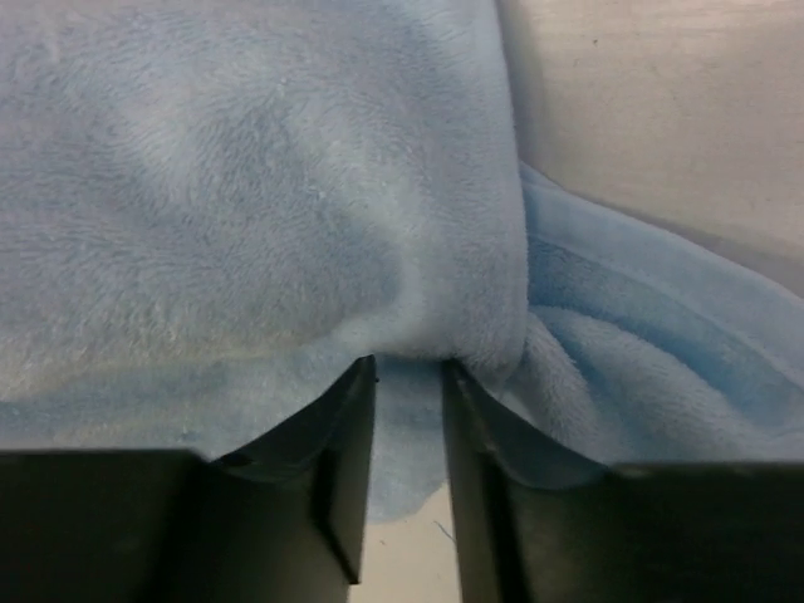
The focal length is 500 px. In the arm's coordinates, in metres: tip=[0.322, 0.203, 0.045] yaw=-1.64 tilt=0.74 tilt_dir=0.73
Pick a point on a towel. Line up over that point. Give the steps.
Towel: at (260, 194)
Going straight down, the gripper lands at: (408, 367)
Gap right in the image ~ -0.044 m
Gap up in the image ~ 0.050 m
Image right, in the arm's axes = (cos(yaw), sin(yaw)) = (cos(-1.64), sin(-1.64)) = (-0.069, -0.998)
Image up, in the arm's axes = (-sin(yaw), cos(yaw)) = (0.998, -0.069)
Move = gap right * image right + gap up * image up = -0.044 * (-0.069, -0.998) + 0.050 * (0.998, -0.069) = (0.053, 0.040) m
Goal = tip + move = (0.322, 0.203) + (0.053, 0.040) = (0.375, 0.243) m
Distance to move = sqrt(0.053**2 + 0.040**2) = 0.066 m
Lined up before moving (within 0.02 m)? 0.066 >= 0.02, so no
